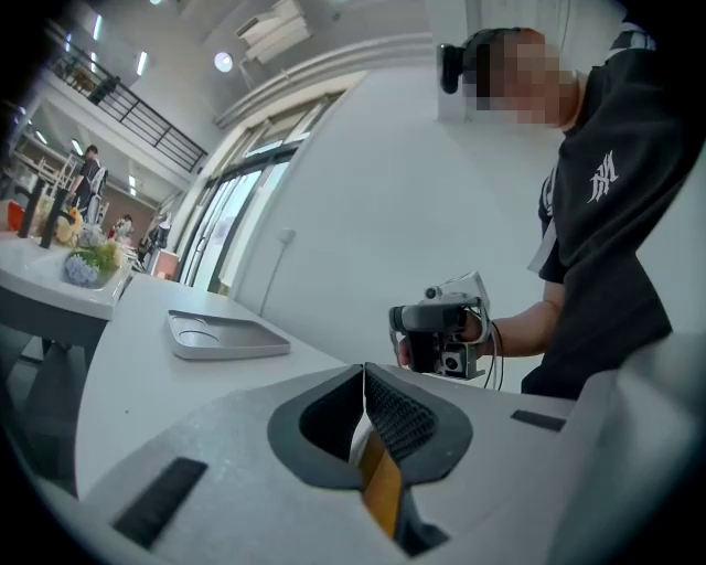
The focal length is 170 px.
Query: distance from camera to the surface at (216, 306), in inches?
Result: 24.6
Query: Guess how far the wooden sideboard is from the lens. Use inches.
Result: Not in view
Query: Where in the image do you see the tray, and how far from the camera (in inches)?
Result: (225, 333), 15.0 in
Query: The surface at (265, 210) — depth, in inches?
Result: 44.3
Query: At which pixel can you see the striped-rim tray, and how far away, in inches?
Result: No striped-rim tray in this image
